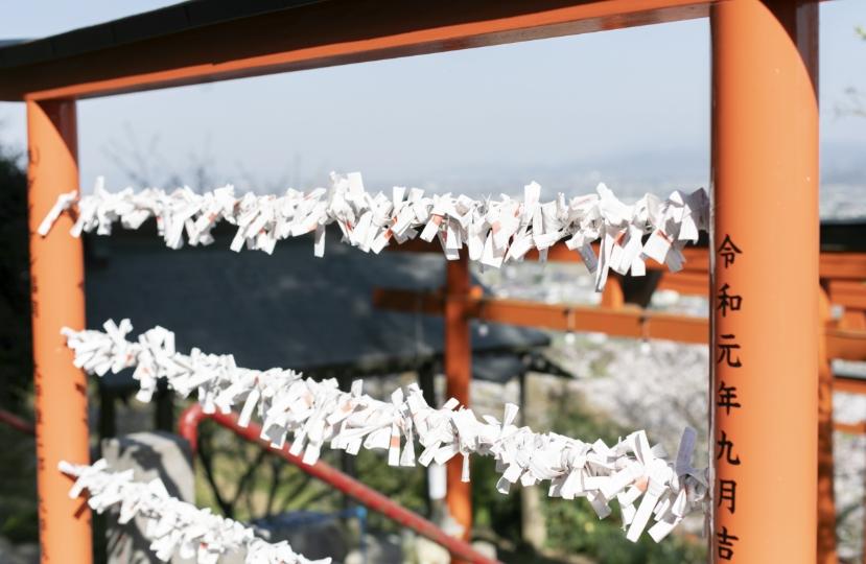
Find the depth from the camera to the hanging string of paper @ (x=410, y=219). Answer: 2887 mm
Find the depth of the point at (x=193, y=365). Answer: 3154 mm
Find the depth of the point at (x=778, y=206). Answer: 2728 mm
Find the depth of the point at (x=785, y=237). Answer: 2735 mm
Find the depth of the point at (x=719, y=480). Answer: 2762 mm
